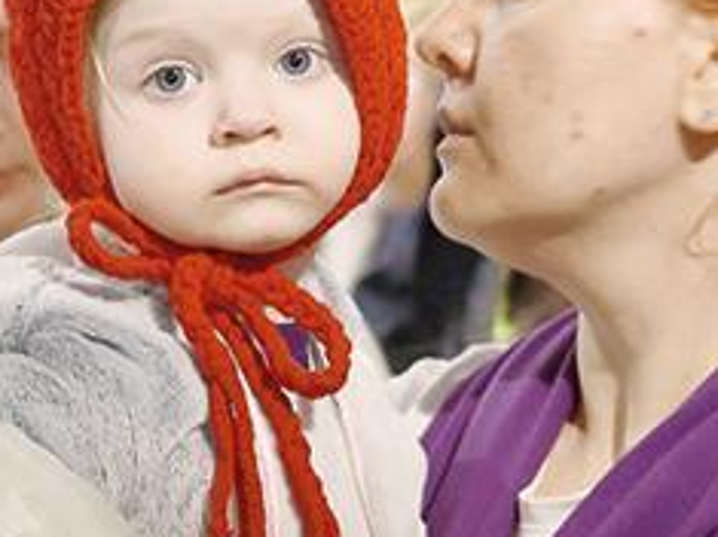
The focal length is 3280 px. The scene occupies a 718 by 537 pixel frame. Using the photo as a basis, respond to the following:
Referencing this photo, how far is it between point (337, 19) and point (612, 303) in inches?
13.8

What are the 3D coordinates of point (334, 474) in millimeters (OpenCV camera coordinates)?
(-17, 141, 2251)

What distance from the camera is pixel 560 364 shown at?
8.26 ft

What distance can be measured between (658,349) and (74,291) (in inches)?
18.7

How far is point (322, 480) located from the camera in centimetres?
223

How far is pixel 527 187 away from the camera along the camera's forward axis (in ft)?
7.63

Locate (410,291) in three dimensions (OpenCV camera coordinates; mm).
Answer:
(75, 33, 4767)

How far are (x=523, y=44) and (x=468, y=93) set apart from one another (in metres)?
0.07

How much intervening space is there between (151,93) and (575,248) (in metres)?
0.39

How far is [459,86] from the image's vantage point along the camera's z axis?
7.84ft

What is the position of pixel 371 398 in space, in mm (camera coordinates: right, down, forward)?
(9, 93, 2342)

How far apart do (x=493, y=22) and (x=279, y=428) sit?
378 millimetres

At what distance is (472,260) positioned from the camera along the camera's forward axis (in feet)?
15.0

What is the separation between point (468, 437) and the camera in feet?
8.12

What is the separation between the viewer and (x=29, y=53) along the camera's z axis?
2.18 meters

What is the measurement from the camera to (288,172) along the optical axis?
213cm

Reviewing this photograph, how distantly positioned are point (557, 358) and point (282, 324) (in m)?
0.38

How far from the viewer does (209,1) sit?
212 centimetres
